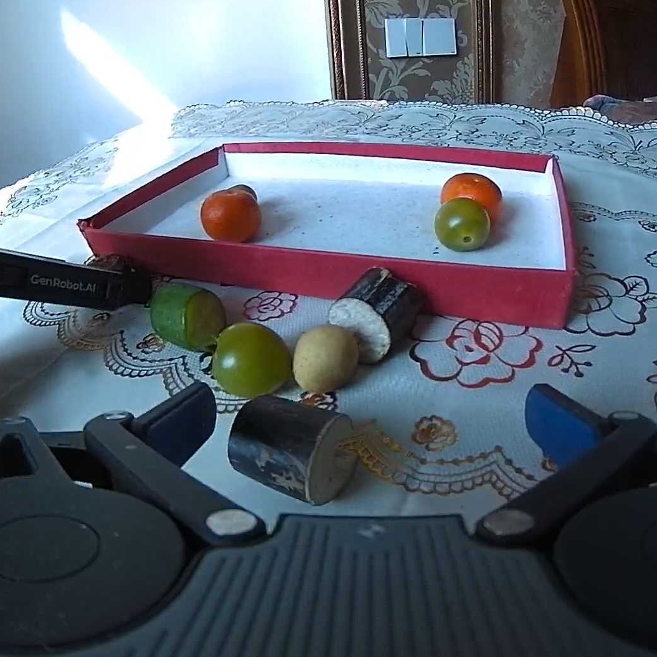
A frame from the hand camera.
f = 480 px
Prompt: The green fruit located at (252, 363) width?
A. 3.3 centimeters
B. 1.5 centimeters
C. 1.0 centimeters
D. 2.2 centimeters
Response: A

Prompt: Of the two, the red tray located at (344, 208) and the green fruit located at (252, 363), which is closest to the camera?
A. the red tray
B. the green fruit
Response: B

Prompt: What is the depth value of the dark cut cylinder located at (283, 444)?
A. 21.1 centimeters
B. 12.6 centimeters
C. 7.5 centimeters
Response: B

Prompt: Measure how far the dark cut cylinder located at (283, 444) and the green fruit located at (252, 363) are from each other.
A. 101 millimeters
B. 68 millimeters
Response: B

